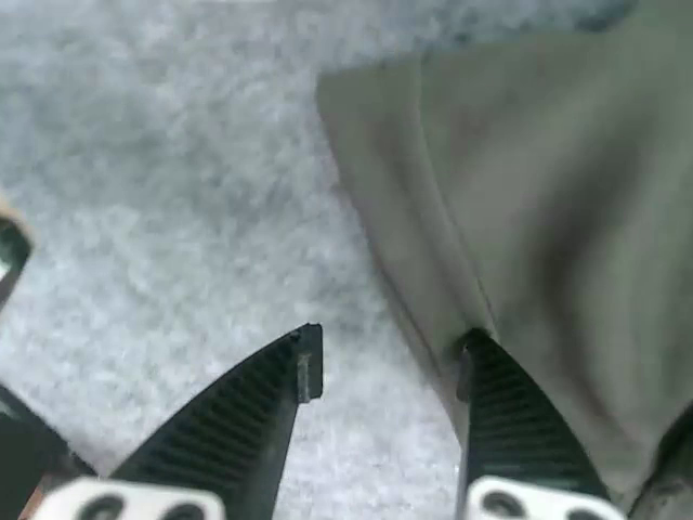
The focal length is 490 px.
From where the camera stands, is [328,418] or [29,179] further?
[328,418]

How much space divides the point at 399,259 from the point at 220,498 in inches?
2.31

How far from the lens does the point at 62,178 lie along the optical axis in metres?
0.106

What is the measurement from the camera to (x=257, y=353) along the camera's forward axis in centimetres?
11.4

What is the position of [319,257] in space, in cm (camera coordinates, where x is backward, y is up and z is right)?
(-11.3, 0.1, -0.9)

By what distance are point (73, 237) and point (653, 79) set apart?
0.409ft

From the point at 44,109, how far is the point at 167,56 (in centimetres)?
3.0

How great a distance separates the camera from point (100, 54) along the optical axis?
8.8 centimetres

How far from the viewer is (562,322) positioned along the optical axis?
0.111 meters

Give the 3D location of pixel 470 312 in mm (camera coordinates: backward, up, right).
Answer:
(-113, -12, 26)

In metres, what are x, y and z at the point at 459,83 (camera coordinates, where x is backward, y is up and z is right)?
(-0.084, 0.030, 0.017)

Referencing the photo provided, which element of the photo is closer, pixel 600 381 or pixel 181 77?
pixel 181 77

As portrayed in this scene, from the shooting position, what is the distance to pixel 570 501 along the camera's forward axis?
0.075 meters

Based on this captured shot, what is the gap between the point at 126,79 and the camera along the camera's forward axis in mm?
90

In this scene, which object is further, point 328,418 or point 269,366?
point 328,418

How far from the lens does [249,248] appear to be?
11.4 centimetres

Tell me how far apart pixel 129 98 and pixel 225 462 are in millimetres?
69

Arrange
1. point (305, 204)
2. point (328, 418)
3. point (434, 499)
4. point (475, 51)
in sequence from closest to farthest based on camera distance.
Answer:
point (475, 51)
point (305, 204)
point (328, 418)
point (434, 499)

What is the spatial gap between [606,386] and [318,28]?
103 mm

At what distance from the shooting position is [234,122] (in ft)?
0.307

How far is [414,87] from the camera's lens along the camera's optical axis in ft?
0.279

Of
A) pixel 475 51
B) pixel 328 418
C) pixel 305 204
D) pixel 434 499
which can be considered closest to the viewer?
pixel 475 51

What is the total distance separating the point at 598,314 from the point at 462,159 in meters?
0.046
